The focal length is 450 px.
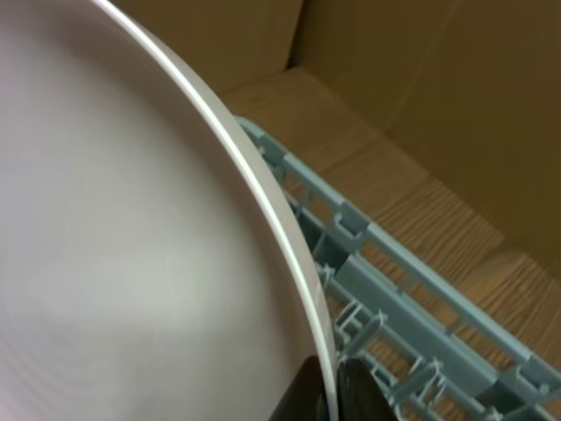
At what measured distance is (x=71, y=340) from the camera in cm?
14.3

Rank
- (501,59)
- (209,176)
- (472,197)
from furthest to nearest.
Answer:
(472,197)
(501,59)
(209,176)

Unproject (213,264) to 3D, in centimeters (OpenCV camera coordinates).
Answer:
(-1.7, 1.4, 11.8)

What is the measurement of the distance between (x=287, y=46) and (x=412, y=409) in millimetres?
465

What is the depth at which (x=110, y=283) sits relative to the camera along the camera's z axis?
13.3cm

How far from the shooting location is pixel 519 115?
1.470 feet

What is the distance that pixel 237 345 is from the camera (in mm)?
121

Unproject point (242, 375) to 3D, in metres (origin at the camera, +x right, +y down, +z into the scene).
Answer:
(-0.010, 0.044, 0.122)

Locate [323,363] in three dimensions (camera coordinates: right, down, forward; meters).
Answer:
(0.008, 0.027, 0.078)

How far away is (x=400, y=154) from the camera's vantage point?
22.77 inches

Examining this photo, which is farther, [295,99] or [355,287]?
[295,99]

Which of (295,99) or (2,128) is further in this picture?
(295,99)

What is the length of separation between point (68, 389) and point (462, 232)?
0.466m

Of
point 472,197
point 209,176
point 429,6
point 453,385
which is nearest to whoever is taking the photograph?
point 209,176

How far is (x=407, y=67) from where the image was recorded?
20.66 inches

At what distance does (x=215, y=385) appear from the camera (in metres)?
0.127

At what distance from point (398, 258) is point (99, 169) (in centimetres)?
26.6

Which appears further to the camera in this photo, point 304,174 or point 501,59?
point 501,59

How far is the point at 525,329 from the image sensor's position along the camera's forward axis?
44.8cm

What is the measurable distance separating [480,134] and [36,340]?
0.475 meters

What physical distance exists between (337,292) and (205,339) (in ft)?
0.953

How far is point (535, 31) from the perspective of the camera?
404mm

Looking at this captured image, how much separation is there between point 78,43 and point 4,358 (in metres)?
0.103
